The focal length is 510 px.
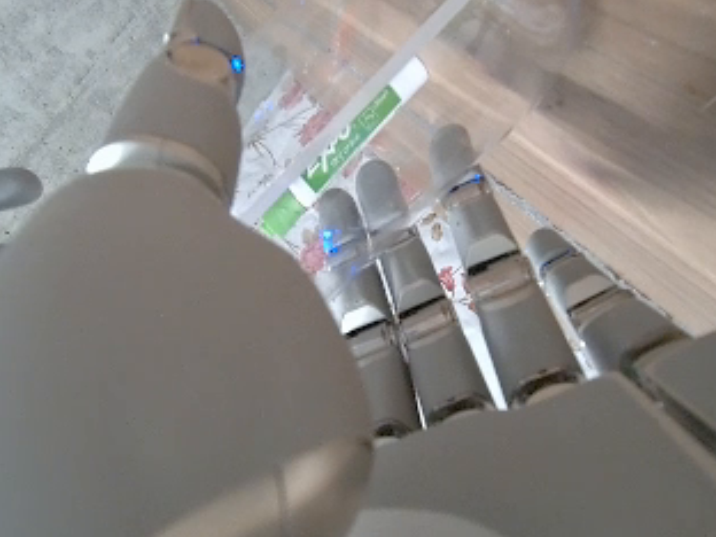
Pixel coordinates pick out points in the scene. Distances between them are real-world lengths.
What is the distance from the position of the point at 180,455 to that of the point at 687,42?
0.423ft

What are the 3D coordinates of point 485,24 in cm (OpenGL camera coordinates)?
(3.1, 5.4, -12.7)

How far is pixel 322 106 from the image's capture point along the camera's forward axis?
125mm

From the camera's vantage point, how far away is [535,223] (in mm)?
316

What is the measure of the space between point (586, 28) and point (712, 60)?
36 millimetres

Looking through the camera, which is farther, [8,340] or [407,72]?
[407,72]

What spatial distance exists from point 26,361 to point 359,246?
0.089 m

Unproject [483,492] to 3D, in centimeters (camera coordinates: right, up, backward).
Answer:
(1.5, -2.5, -6.0)

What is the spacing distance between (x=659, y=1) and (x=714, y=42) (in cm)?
1.4

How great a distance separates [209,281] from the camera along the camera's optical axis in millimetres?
58

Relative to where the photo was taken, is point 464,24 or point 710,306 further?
point 710,306

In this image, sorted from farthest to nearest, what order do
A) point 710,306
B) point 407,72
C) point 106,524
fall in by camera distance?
point 710,306 > point 407,72 > point 106,524

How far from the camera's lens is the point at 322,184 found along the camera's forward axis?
0.127 m

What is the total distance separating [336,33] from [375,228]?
0.145 feet

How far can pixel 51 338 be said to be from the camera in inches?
2.00

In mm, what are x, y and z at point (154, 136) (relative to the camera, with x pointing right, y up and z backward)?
(-32, 19, -82)

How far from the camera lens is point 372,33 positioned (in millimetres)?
125

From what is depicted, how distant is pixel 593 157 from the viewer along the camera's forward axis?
0.633 feet

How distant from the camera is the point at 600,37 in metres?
0.139

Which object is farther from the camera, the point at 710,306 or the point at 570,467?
the point at 710,306

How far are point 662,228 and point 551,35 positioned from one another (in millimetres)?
93

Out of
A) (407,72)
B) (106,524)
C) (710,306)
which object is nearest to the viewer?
(106,524)

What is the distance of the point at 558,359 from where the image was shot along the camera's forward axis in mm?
110
